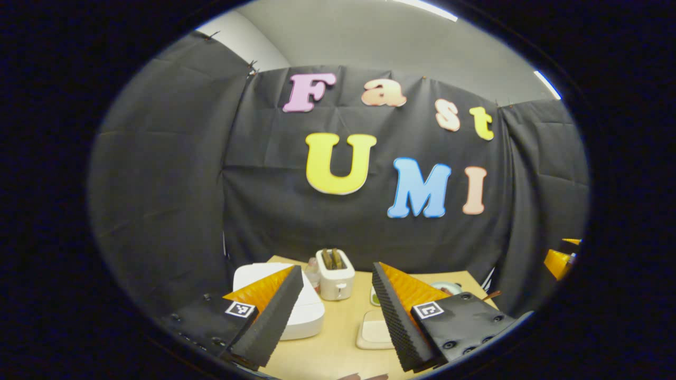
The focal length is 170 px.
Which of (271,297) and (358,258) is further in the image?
(358,258)

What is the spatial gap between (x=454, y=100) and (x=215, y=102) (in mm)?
1419

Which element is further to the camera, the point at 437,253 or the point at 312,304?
the point at 437,253

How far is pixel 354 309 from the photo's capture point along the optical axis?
1.673 feet

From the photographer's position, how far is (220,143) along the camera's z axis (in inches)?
31.27

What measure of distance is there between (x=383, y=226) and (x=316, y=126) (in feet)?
2.128

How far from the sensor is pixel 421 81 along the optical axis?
26.66 inches

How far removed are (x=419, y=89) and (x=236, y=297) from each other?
1.094 metres

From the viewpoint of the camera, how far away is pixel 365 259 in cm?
79.8

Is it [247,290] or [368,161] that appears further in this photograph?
[368,161]

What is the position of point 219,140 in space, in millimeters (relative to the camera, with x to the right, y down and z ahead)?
(-724, -350, 781)

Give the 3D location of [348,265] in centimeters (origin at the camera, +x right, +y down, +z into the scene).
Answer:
(3.6, 32.9, 60.7)

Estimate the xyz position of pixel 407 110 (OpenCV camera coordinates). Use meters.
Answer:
(0.347, -0.473, 0.719)

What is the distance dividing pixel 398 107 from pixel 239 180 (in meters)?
0.965

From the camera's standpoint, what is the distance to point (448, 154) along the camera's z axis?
715 mm

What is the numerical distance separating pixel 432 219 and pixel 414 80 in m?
0.874

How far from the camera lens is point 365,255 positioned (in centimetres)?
79.6

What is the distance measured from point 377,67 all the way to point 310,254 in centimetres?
126.7

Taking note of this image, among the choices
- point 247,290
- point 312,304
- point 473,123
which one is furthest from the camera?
point 473,123

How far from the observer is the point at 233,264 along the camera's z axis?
2.886 feet

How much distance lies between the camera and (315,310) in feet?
1.122

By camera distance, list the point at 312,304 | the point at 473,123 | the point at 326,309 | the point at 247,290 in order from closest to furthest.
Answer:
1. the point at 247,290
2. the point at 312,304
3. the point at 326,309
4. the point at 473,123

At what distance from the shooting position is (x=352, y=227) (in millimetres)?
790
